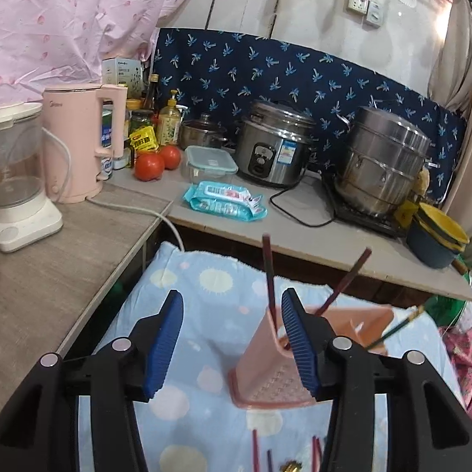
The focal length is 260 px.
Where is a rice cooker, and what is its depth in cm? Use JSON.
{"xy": [273, 150], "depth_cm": 75.1}
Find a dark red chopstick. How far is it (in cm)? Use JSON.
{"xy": [361, 260], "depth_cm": 24.0}
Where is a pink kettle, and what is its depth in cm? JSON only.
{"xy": [70, 107], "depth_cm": 37.0}
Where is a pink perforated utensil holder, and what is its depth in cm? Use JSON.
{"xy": [264, 379], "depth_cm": 22.7}
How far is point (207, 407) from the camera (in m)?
0.257
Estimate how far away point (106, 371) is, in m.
0.062
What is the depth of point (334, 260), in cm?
56.6
